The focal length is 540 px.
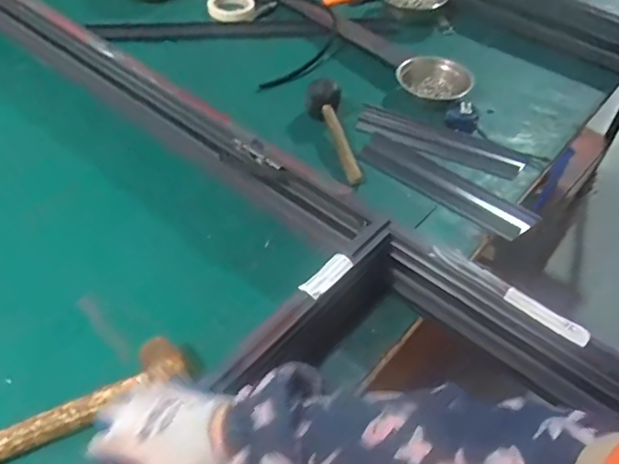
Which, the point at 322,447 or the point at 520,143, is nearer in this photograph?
the point at 322,447

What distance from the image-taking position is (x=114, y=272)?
76.7cm

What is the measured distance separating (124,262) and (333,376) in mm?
335

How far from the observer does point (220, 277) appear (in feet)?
2.52

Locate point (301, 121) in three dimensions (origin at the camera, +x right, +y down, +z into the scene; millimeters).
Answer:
(-15, -207, 1022)

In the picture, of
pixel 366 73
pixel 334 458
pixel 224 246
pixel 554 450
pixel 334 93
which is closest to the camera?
pixel 554 450

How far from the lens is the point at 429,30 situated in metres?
1.29

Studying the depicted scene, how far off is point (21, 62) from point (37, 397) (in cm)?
83.8

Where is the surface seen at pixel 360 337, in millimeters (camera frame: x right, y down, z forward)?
(68, 139, 709)

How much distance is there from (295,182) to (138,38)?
0.79 m

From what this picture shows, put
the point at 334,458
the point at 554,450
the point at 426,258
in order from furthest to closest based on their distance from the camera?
1. the point at 426,258
2. the point at 334,458
3. the point at 554,450

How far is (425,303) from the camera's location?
729 millimetres

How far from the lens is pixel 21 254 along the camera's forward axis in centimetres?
79.2

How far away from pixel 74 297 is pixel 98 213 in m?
0.15

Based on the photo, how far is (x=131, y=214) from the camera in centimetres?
83.1

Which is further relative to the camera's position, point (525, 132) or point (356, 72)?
point (356, 72)

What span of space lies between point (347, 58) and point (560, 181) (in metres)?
0.97

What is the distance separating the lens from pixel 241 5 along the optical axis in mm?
1295

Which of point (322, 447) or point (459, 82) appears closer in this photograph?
point (322, 447)

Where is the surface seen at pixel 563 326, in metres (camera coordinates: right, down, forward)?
(0.287, 0.107, 0.598)

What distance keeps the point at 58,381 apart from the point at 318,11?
3.160 feet

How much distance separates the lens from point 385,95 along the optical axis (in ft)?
3.55

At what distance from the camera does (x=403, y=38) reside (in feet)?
4.58
